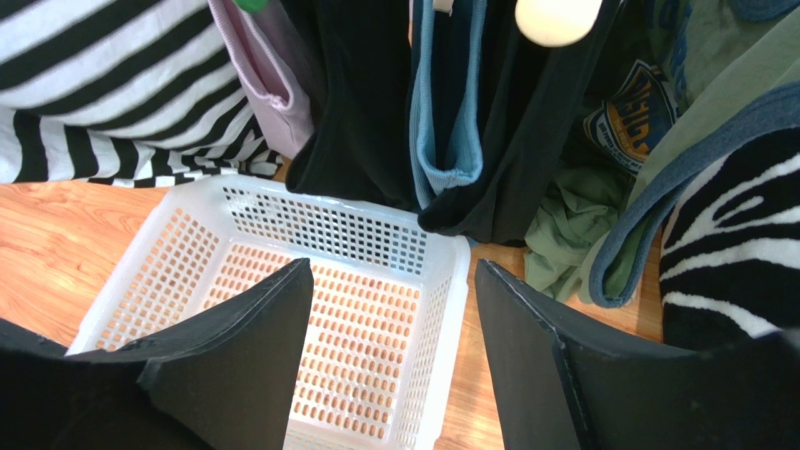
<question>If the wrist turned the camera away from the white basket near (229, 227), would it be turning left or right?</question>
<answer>right</answer>
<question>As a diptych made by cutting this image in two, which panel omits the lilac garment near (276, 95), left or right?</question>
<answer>right</answer>
